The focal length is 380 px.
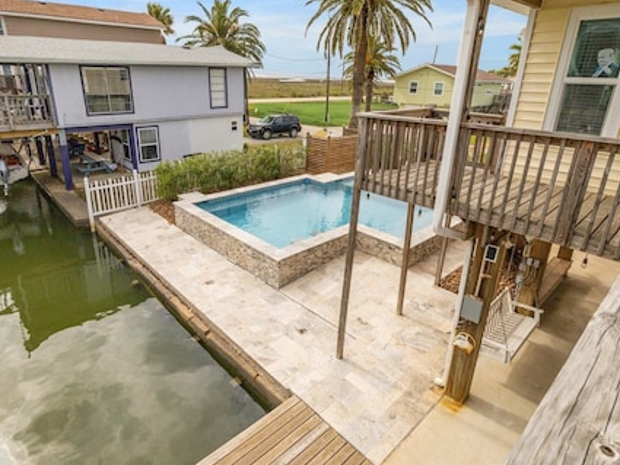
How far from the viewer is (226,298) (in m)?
7.46

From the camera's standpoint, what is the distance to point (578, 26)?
4772 millimetres

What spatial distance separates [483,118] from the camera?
6.34 metres

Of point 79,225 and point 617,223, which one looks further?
point 79,225

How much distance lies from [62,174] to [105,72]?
4.72 m

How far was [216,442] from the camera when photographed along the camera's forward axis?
5.22 meters

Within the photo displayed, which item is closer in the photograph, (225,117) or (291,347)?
(291,347)

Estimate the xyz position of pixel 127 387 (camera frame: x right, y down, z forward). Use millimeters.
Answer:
(-2897, 2413, 5939)

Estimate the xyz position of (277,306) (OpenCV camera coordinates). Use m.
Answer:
(-0.65, 1.38, 7.28)

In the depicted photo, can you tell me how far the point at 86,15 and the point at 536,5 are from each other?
24.5 m

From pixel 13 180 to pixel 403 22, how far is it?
17319 mm

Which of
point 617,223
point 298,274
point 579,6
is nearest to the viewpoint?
point 617,223

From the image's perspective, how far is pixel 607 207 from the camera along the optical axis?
4.40 metres

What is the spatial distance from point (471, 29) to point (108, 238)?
9.98 m

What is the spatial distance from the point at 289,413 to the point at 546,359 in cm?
413

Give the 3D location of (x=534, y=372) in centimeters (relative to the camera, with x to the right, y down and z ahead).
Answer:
(330, 204, 610)

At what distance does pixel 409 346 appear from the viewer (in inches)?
254

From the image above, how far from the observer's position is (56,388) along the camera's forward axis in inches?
228

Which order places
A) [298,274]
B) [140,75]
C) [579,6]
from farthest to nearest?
[140,75] → [298,274] → [579,6]

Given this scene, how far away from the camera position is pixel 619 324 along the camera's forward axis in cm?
111

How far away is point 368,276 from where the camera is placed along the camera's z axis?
27.5ft

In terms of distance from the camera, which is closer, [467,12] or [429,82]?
[467,12]

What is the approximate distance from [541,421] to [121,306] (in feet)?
27.5
